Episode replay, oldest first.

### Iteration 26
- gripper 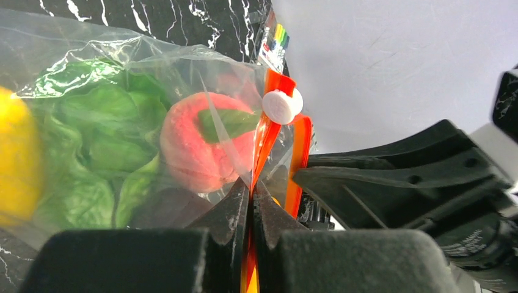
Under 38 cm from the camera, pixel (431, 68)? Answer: Nope.
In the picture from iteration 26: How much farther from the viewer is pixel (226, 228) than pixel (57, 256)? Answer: Approx. 4.5 cm.

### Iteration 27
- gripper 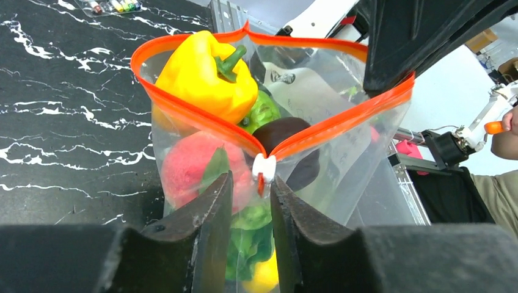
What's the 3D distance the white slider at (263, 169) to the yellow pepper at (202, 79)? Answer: Approx. 8.1 cm.
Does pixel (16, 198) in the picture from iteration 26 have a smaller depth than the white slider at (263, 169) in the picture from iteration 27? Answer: Nope.

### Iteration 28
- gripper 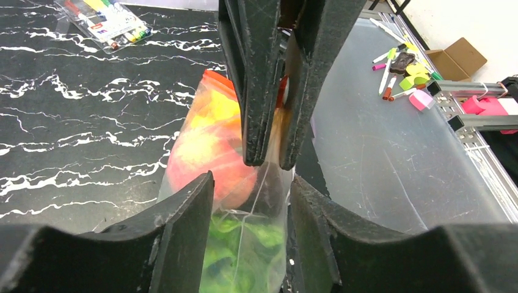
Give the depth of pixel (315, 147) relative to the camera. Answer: Approx. 49.0 cm.
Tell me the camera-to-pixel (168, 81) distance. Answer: Approx. 47.9 cm.
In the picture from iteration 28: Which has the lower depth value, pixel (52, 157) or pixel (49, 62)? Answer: Pixel (52, 157).
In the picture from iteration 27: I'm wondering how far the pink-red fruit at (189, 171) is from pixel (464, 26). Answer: Approx. 18.3 cm.
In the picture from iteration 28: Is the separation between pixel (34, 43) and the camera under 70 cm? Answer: Yep.
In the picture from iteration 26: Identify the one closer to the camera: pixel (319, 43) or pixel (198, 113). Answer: Pixel (198, 113).
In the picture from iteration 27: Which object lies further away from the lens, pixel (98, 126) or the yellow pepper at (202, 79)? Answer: Pixel (98, 126).
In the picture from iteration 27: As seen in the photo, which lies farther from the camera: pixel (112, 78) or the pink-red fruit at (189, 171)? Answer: Pixel (112, 78).
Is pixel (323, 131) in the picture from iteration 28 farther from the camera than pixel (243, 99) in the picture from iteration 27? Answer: Yep.
